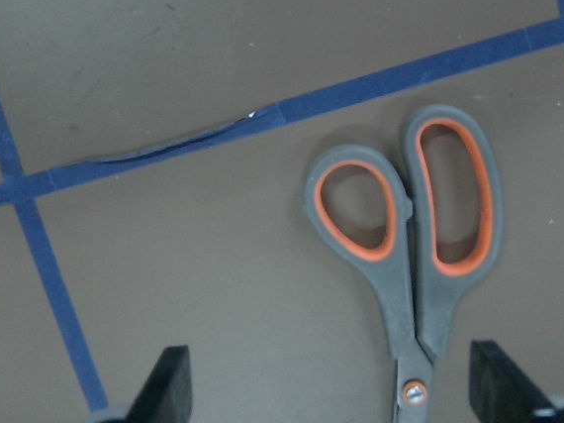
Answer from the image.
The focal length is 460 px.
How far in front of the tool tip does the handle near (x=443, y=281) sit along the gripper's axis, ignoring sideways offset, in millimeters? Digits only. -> 35
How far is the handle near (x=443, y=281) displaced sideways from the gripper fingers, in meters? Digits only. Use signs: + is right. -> 0.051
